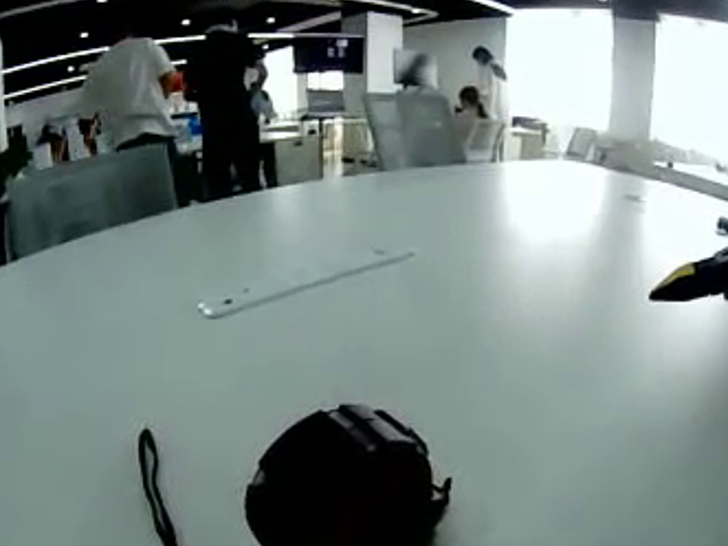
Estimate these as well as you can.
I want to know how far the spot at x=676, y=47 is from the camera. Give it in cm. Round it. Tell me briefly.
Estimated at 404 cm.
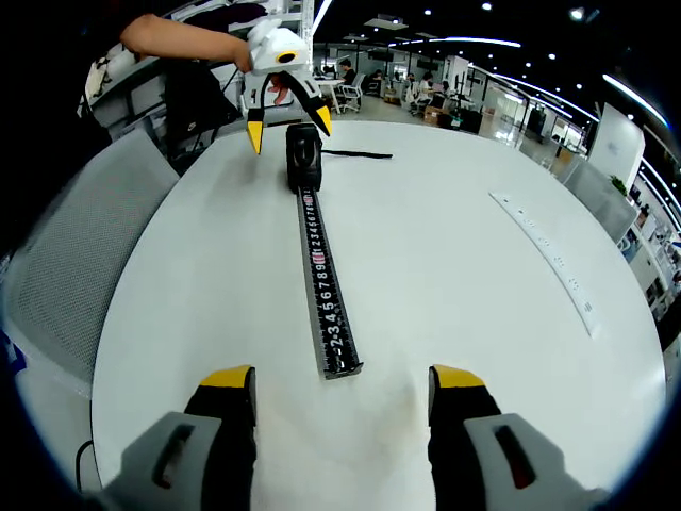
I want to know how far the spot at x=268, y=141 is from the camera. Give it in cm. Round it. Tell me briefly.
Estimated at 45 cm.
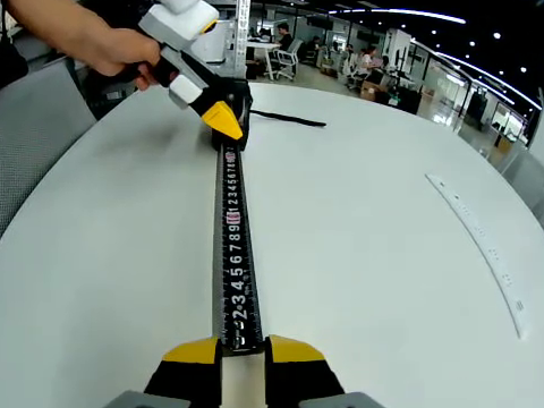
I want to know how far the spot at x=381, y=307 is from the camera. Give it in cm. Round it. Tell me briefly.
Estimated at 16 cm.
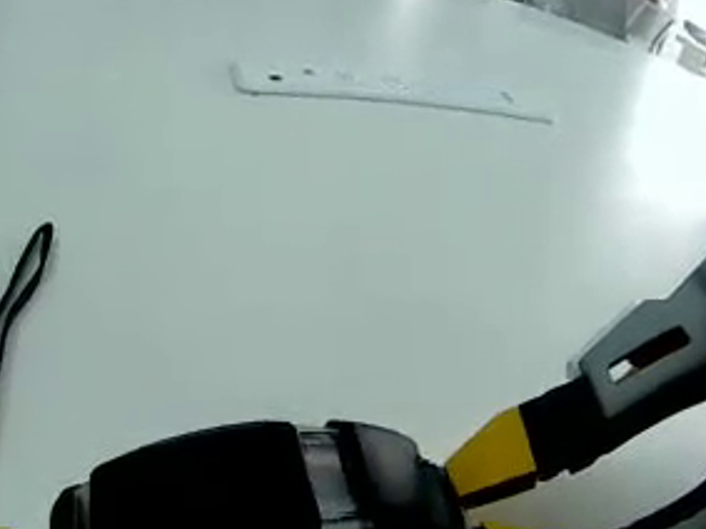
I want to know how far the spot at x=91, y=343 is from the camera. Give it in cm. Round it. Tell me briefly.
Estimated at 18 cm.
